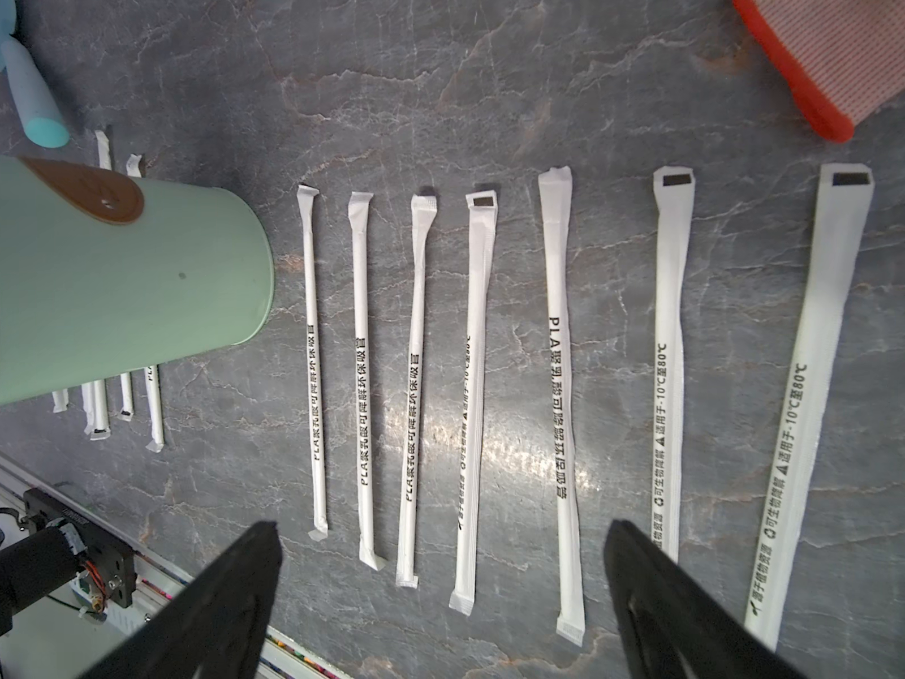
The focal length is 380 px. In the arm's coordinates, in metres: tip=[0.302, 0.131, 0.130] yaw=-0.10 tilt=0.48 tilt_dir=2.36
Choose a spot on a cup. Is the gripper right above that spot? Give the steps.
Cup: at (68, 282)
Where the gripper would land: (523, 396)
Error right in the picture ≈ -0.174 m
Error up in the picture ≈ 0.057 m
Picture right, in the arm's axes = (cos(yaw), sin(yaw)) = (cos(-0.10), sin(-0.10)) = (0.995, -0.100)
Picture up, in the arm's axes = (-sin(yaw), cos(yaw)) = (0.100, 0.995)
Move = error right × picture right + error up × picture up = -0.174 × (0.995, -0.100) + 0.057 × (0.100, 0.995) = (-0.167, 0.074) m
Target = tip + move = (0.302, 0.131) + (-0.167, 0.074) = (0.135, 0.205) m
Distance to move = √((-0.167)² + 0.074²) = 0.183 m
Lined up (within 0.02 m)? 0.183 ≥ 0.02, so no
